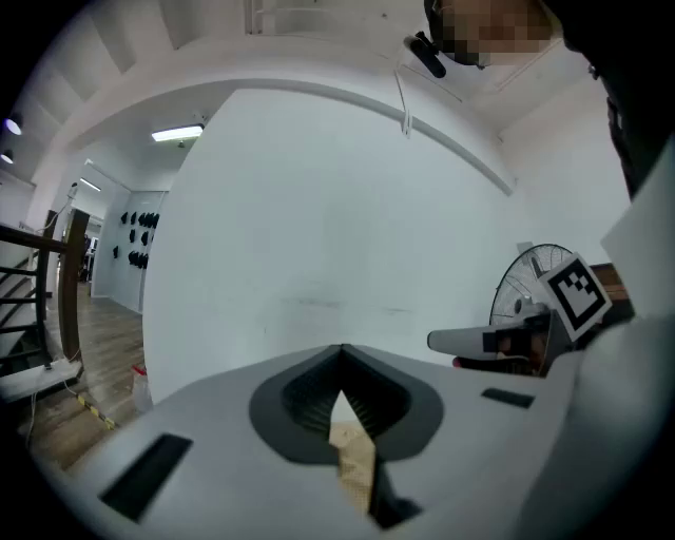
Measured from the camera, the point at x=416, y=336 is 597 millimeters away.
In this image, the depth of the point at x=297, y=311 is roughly 516 millimeters.
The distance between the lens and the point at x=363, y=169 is 621 millimeters.
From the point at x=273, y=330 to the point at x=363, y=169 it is 732 millimeters.
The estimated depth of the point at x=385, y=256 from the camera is 603 millimeters.
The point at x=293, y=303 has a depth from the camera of 515 millimeters.
